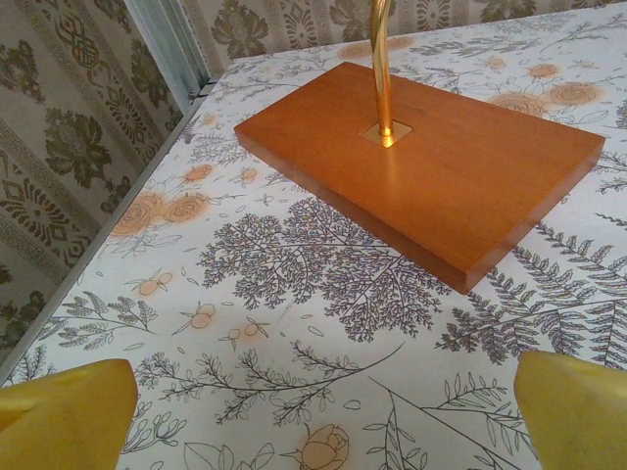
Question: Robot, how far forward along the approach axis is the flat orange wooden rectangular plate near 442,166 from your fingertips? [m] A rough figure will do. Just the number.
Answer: 0.14

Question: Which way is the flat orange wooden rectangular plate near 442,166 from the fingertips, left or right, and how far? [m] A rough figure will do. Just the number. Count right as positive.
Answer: +0.07

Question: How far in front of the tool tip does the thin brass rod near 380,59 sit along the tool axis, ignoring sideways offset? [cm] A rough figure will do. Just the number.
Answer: 16

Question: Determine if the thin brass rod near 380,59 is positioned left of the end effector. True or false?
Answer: false

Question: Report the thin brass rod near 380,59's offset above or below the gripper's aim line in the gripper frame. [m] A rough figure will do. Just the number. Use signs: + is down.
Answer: -0.07

